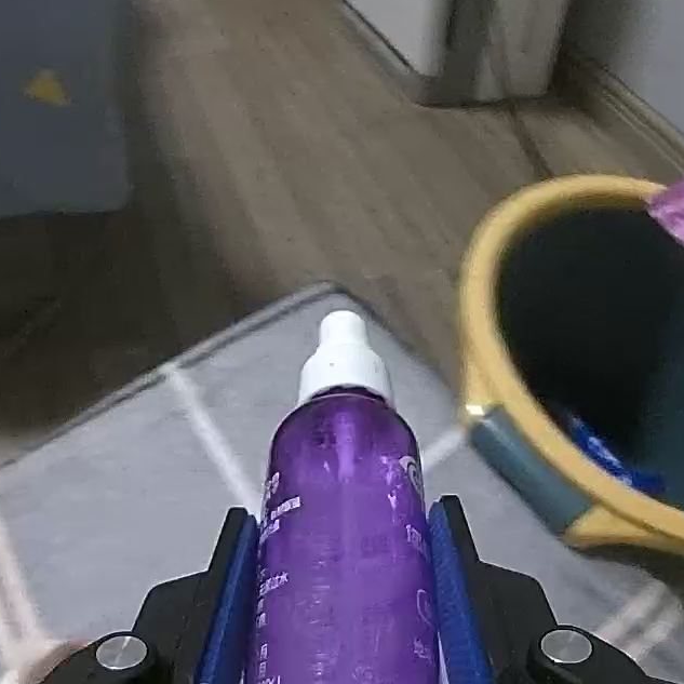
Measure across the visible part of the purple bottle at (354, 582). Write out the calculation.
Physical size ≈ 2.8 cm
Endpoints: (257, 582), (434, 582)
Apparent size = 434 - 257 = 177 px
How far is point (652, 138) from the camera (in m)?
0.85
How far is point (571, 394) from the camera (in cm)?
52.8
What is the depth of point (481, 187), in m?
0.82
